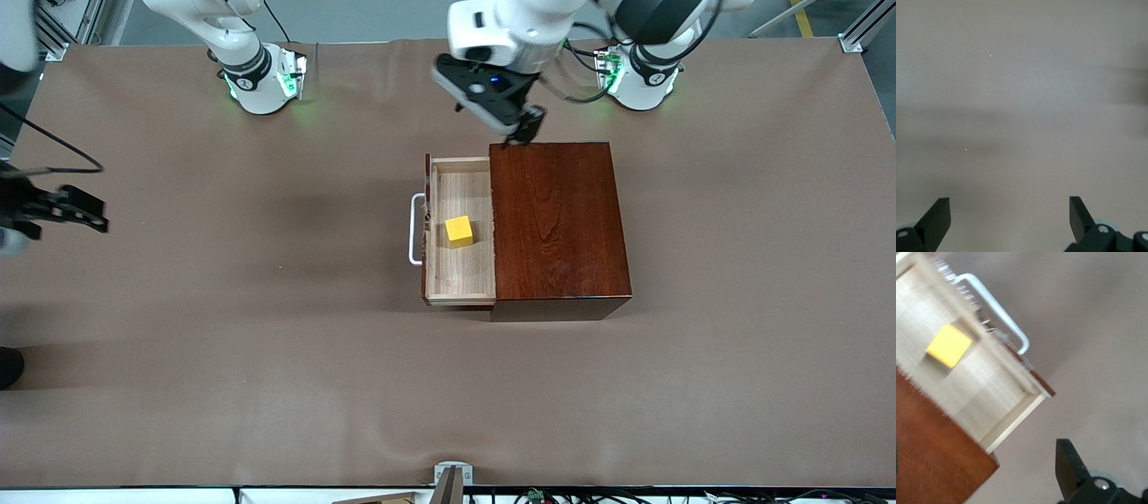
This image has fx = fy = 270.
Are the gripper and the drawer seen at <997, 404> aligned to within 3 cm?
A. Yes
B. No
B
tool tip to the block seen at <950, 345>, distance please
A. 13.8 cm
B. 26.6 cm
B
If the hand keeps moving straight where it points, how far until the fingertips are level with the drawer seen at <997, 404>?
A. 31.1 cm
B. 49.8 cm
C. 127.7 cm
D. 79.8 cm
A
